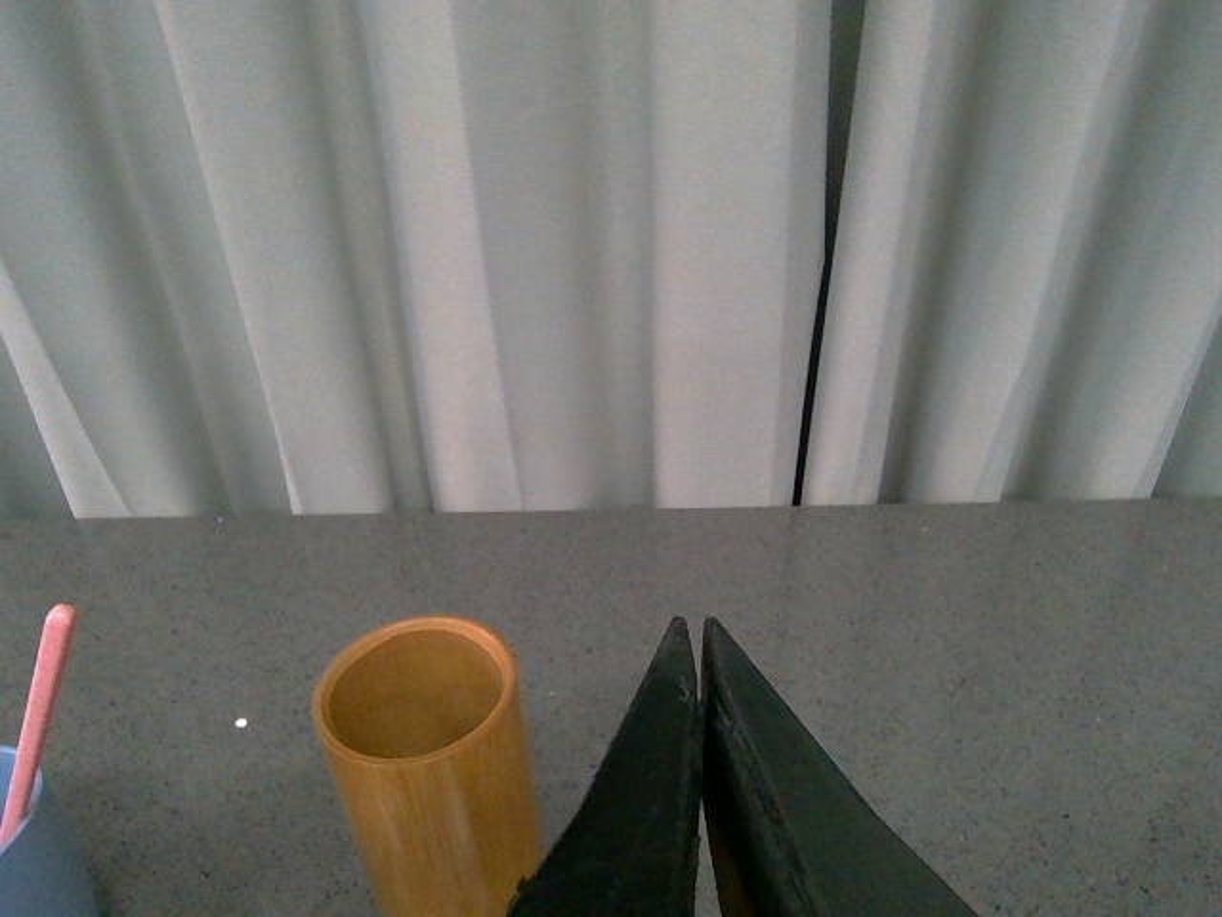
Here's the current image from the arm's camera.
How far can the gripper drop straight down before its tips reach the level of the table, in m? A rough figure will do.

0.28

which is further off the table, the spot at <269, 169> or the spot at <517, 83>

spot at <517, 83>

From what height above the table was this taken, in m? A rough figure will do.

0.35

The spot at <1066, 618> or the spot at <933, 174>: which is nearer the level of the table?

spot at <1066, 618>

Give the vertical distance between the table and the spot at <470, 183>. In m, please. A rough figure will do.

0.27

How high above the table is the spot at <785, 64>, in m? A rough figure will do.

0.34

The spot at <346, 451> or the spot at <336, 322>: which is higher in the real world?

spot at <336, 322>

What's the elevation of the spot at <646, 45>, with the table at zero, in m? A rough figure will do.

0.36

